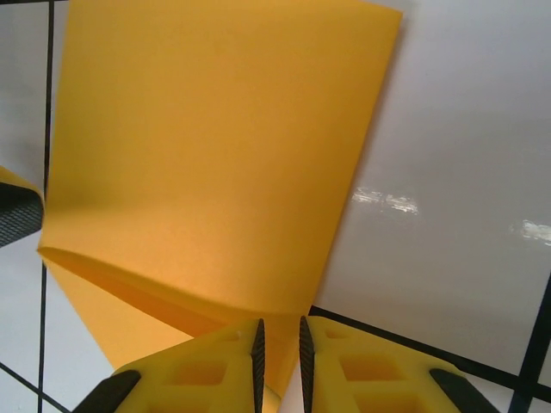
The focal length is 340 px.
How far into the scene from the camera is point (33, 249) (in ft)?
0.573

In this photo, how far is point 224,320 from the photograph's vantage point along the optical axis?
12.3 cm

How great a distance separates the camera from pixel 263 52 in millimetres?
105

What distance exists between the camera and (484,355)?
3.50 inches

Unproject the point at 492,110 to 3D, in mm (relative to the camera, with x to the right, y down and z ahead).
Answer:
(53, -24, 83)

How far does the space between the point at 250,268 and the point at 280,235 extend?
0.016 metres

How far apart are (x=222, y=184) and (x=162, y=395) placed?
7.1 cm

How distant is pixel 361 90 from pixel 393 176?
26mm

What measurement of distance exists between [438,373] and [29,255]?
0.196 meters

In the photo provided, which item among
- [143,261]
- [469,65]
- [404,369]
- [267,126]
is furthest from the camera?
[143,261]

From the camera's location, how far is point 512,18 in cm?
7.9

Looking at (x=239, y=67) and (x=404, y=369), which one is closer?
(x=404, y=369)

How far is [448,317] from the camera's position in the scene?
92 millimetres

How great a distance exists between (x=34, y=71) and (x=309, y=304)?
166mm

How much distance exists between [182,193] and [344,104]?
0.212 feet

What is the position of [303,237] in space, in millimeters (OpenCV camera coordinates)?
(9, 8, 106)

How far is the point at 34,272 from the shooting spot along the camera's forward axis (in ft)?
0.578

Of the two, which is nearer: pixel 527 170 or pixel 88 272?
pixel 527 170

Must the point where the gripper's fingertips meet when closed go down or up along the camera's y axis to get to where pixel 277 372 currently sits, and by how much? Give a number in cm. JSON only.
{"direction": "down", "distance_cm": 2.1}

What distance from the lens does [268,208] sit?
0.110 metres

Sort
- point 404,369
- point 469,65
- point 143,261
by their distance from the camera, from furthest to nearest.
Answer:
point 143,261 → point 469,65 → point 404,369

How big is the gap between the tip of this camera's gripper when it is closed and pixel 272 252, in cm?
2.7

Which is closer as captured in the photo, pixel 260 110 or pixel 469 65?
pixel 469 65

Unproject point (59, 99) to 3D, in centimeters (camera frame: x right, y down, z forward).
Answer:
(-9.8, -5.0, 15.3)

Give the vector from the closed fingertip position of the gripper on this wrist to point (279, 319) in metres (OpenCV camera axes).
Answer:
(-0.001, 0.002, 0.020)

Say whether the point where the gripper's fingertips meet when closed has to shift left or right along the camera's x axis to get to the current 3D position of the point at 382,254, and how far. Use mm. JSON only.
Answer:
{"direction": "right", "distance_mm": 29}

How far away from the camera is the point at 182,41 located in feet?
0.387
